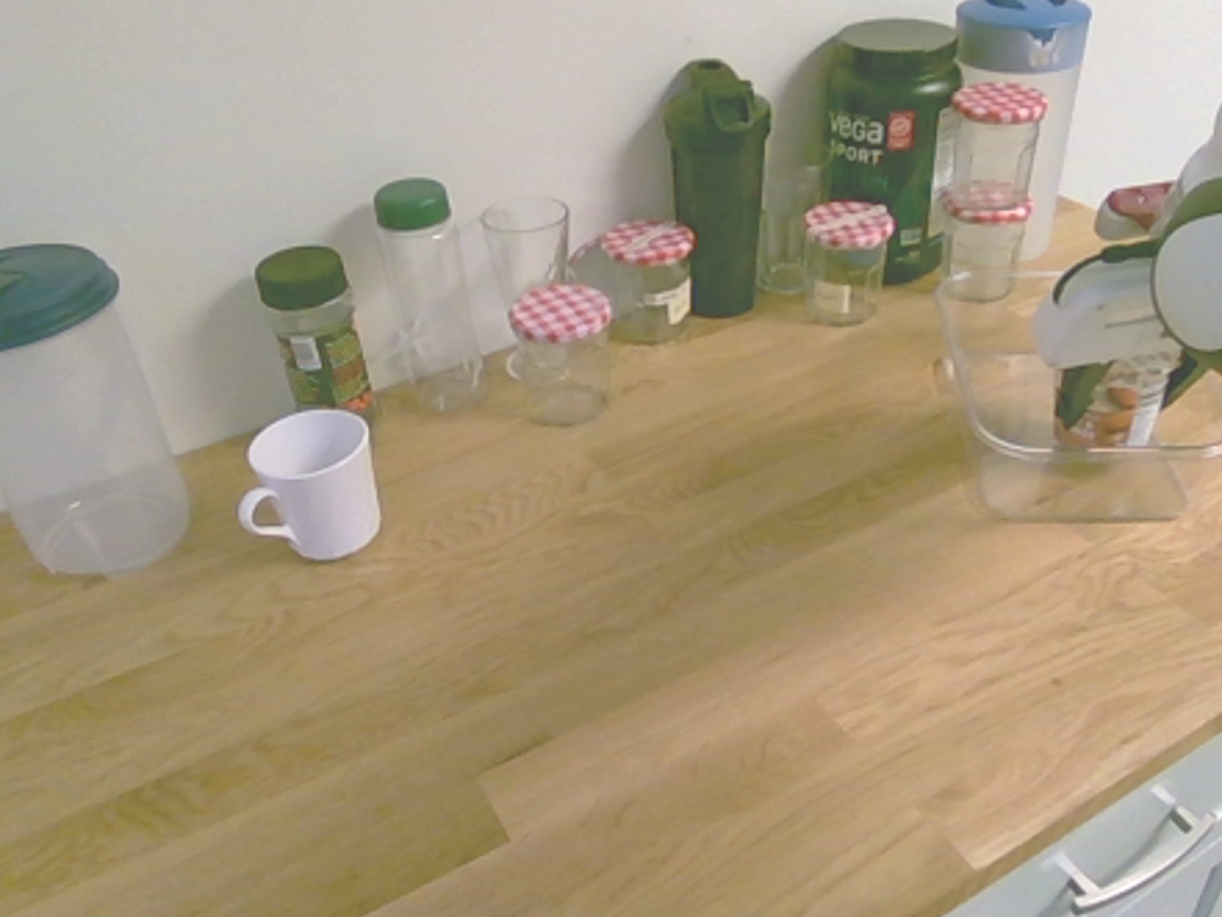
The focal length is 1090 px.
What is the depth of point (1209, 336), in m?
0.519
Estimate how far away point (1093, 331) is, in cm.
68.2
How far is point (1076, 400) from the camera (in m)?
0.774
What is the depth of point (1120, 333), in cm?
69.2
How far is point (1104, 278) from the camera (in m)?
0.656
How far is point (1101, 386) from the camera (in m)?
0.758
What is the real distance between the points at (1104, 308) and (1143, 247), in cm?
4.1
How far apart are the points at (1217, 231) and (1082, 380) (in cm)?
26.0
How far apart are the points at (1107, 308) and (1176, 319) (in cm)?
13.2
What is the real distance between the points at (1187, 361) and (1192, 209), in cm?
27.9
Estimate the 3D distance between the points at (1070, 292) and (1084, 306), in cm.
1.3
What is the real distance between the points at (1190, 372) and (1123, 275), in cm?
15.5
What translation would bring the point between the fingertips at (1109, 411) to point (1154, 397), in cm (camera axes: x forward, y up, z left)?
-0.4, 1.0, -3.2
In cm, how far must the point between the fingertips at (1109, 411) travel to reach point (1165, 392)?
4.0
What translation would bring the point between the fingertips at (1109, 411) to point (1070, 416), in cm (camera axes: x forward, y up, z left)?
-2.4, -0.5, 3.8
